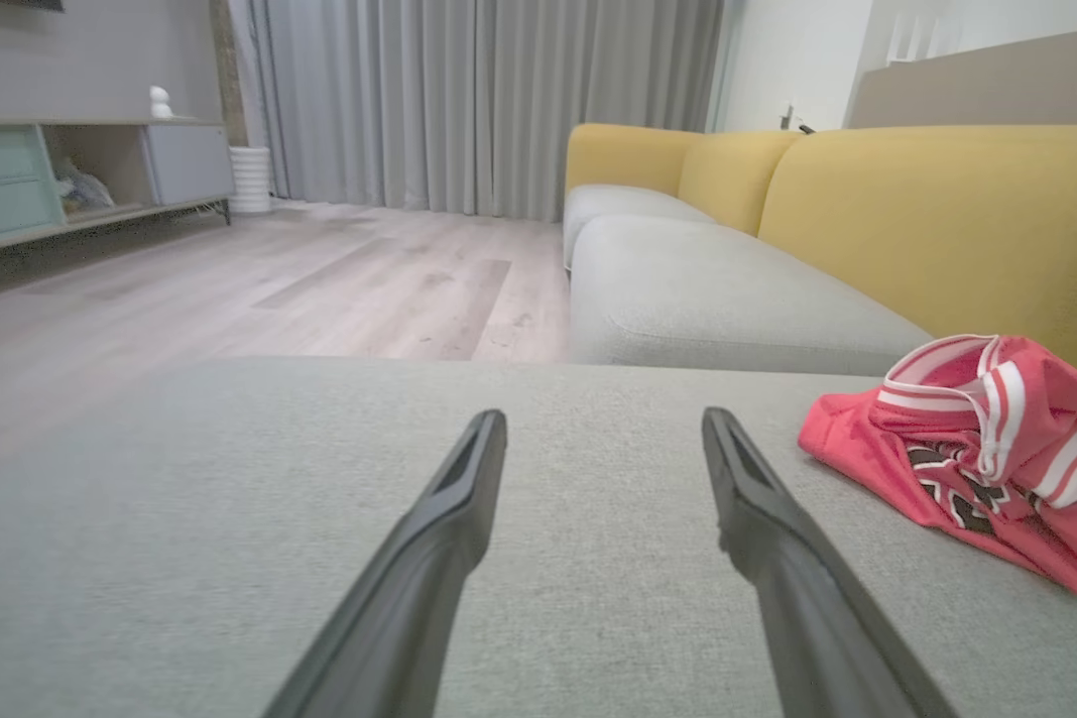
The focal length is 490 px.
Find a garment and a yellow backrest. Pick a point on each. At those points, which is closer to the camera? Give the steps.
Garment: pixel (1005, 453), depth ≈ 23.0 cm
Yellow backrest: pixel (983, 223), depth ≈ 75.5 cm
Compare the depths: 23.0 < 75.5
Closer to the camera: garment
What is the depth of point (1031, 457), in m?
0.237
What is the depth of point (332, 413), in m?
0.330
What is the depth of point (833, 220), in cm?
119.2
